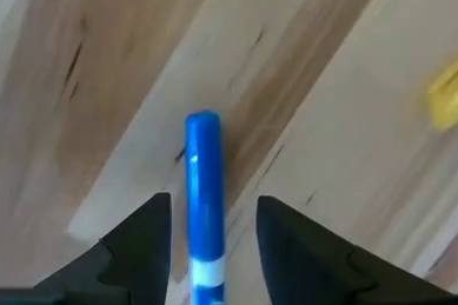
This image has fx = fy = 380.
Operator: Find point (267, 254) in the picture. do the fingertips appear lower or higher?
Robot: higher
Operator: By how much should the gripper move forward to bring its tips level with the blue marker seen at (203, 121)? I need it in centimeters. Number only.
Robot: 1
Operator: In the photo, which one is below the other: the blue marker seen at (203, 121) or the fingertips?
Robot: the fingertips
